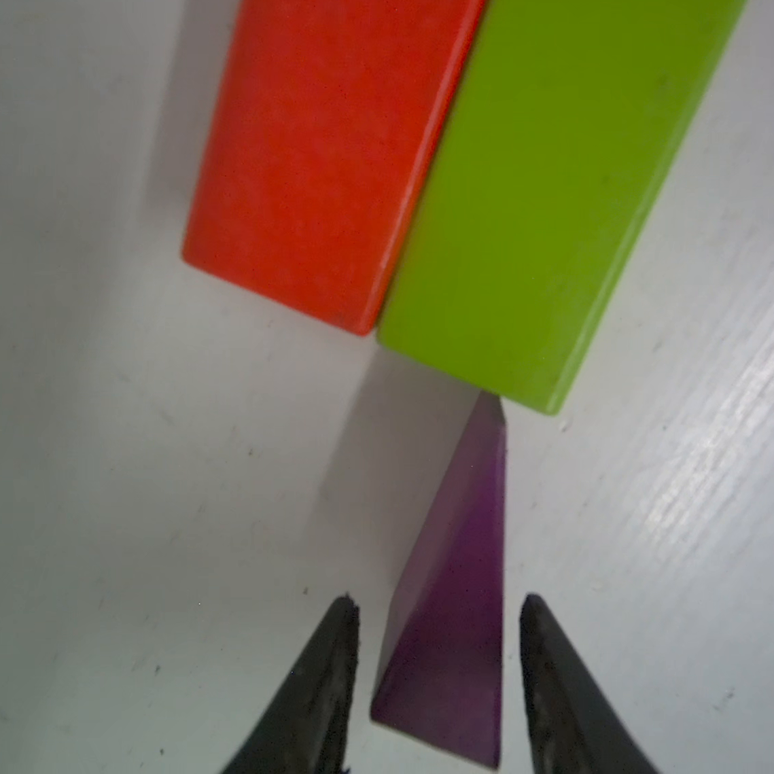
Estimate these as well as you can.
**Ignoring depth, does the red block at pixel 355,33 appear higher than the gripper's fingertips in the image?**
Yep

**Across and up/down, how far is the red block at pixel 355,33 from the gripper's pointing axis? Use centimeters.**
Left: 1.1 cm, up: 9.6 cm

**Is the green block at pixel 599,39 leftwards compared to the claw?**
Nope

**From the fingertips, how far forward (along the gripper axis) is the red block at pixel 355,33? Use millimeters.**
6 mm

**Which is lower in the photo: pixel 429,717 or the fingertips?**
Pixel 429,717

